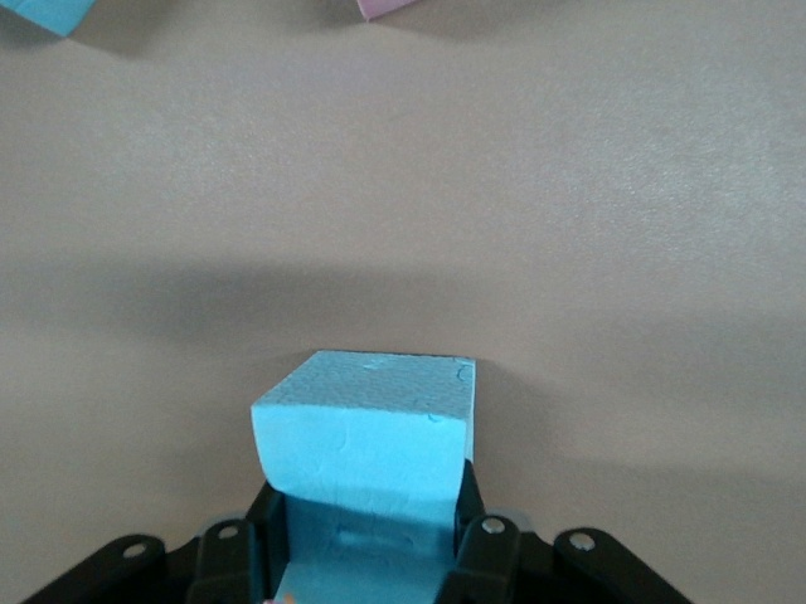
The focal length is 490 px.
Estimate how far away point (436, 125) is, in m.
0.176
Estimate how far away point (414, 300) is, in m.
0.185
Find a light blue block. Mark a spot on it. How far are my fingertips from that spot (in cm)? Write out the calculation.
Where the fingertips would meet: pixel (373, 481), depth ≈ 16.4 cm
Light blue block: pixel (365, 433), depth ≈ 12.2 cm
Forward = object depth - fingertip depth = 12.2 - 16.4 = -4.2 cm
Right of the fingertips ≈ 0.1 cm
Down from the fingertips ≈ -2.7 cm
Total distance = sqrt(forward^2 + right^2 + down^2) = sqrt((-4.2)^2 + 0.1^2 + (-2.7)^2) = 5.0 cm
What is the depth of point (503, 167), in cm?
17.5
